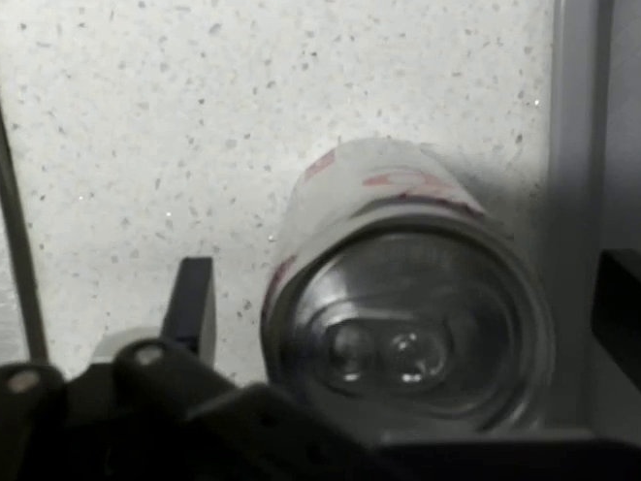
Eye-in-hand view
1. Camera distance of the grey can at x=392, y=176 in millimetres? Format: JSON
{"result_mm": 168}
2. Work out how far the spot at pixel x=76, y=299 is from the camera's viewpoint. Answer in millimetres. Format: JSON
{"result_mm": 245}
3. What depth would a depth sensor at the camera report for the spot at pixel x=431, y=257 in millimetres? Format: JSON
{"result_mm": 135}
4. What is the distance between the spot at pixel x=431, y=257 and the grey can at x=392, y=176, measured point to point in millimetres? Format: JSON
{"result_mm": 38}
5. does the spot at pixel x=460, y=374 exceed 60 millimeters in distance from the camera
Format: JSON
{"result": true}
